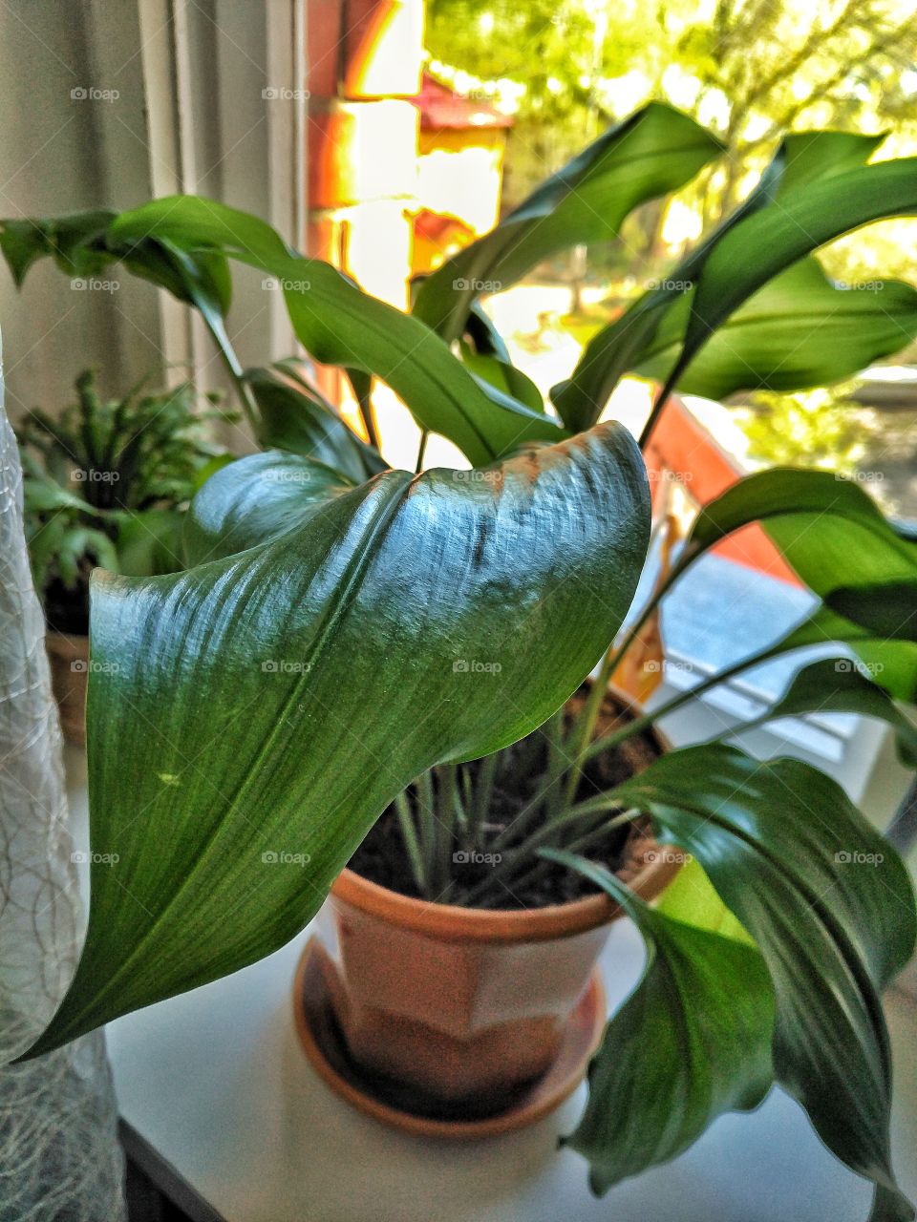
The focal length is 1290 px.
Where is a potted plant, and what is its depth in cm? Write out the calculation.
Pixel: (108, 505)
Endpoints: (64, 732), (144, 380)
Size in the image = sqrt((144 - 64)^2 + (732 - 380)^2) = 361 px
Actual size: about 22.4 cm
Distance from the camera = focal length * actual size / size in the image = 1290 * 22.4 / 361 = 80.0 cm
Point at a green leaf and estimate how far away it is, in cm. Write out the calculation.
Pixel: (329, 699)
Endpoints: (35, 1046), (632, 440)
Size in the image = sqrt((632 - 35)^2 + (1046 - 440)^2) = 851 px
Actual size: about 25.9 cm
Distance from the camera = focal length * actual size / size in the image = 1290 * 25.9 / 851 = 39.3 cm
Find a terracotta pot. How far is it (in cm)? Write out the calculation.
Pixel: (461, 985)
Endpoints: (329, 998), (671, 877)
Size in the image = sqrt((671 - 329)^2 + (998 - 877)^2) = 363 px
Actual size: about 17.2 cm
Distance from the camera = focal length * actual size / size in the image = 1290 * 17.2 / 363 = 61.1 cm
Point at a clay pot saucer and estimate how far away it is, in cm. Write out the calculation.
Pixel: (404, 1100)
Endpoints: (304, 1048), (577, 1083)
Size in the image = sqrt((577 - 304)^2 + (1083 - 1048)^2) = 275 px
Actual size: about 14.5 cm
Distance from the camera = focal length * actual size / size in the image = 1290 * 14.5 / 275 = 68.0 cm
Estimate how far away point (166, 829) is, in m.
0.381
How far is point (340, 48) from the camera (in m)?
0.923
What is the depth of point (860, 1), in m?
0.902
